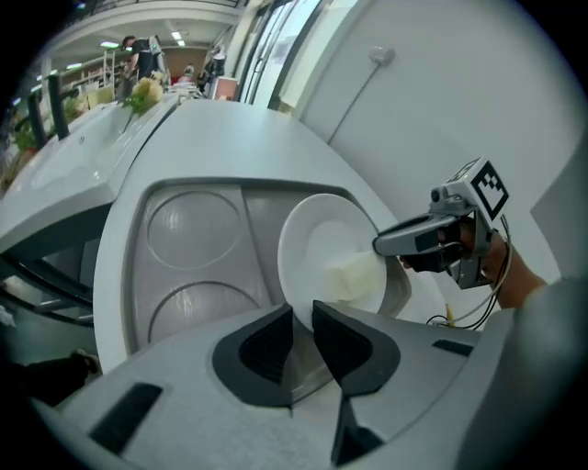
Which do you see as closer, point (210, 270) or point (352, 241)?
point (210, 270)

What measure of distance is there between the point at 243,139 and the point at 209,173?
0.526 ft

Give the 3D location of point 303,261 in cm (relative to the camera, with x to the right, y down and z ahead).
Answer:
(0.7, 2.6, 13.2)

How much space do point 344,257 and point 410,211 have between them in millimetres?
529

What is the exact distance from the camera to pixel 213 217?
0.406 feet

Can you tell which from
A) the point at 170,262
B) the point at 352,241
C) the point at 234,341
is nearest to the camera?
the point at 234,341

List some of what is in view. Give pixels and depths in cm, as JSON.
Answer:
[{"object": "plate", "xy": [322, 249], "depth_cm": 14.2}]

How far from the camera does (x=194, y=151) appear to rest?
192 mm

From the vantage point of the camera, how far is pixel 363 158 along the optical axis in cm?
55.3

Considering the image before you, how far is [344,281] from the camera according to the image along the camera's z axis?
13.9 centimetres

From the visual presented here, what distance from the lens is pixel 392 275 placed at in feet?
0.620

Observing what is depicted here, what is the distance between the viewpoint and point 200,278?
3.64 inches

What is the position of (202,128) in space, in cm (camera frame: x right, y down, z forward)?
(-22.8, -26.1, 25.0)

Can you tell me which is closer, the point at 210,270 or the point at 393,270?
the point at 210,270

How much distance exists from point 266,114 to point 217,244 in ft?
2.142

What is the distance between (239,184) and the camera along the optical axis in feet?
0.521

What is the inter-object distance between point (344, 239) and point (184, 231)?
0.163 metres

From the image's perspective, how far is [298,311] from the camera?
11.1 cm
